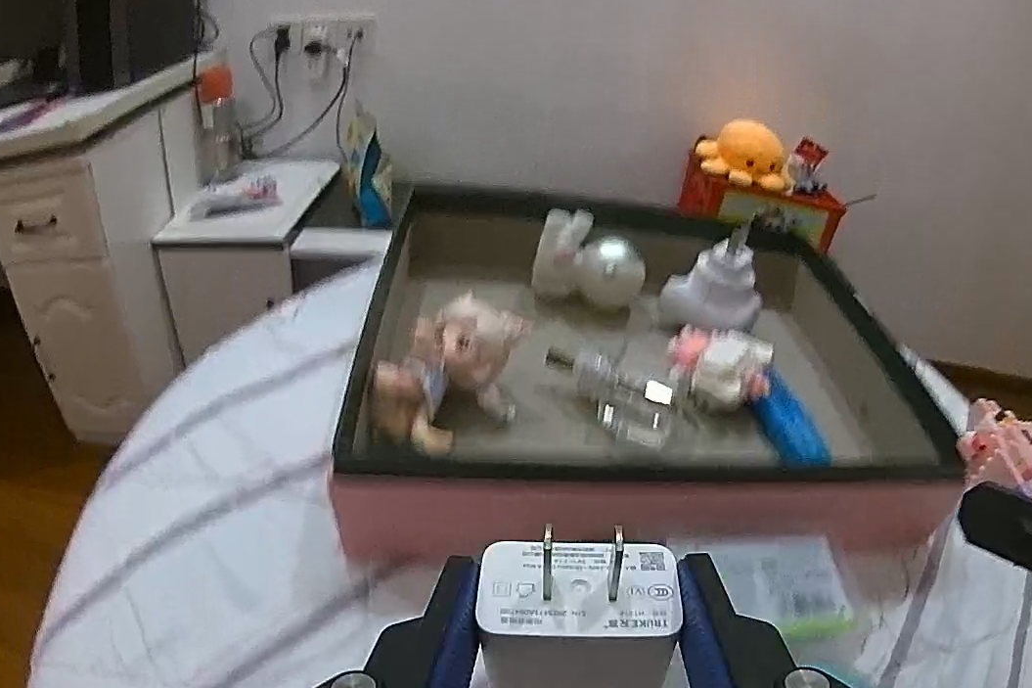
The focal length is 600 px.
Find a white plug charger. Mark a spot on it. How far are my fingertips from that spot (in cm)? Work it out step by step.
Where the fingertips would meet: pixel (572, 573), depth ≈ 13.1 cm
White plug charger: pixel (578, 639), depth ≈ 9.5 cm
Ahead = object depth - fingertip depth = 9.5 - 13.1 = -3.6 cm
Right of the fingertips ≈ 0.1 cm
Down from the fingertips ≈ 0.2 cm
Distance = √(ahead² + right² + down²) = √((-3.6)² + 0.1² + 0.2²) = 3.6 cm
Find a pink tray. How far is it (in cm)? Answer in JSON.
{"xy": [637, 497], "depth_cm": 21.4}
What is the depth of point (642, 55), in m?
1.127
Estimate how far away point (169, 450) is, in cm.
23.9
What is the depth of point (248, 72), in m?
1.041
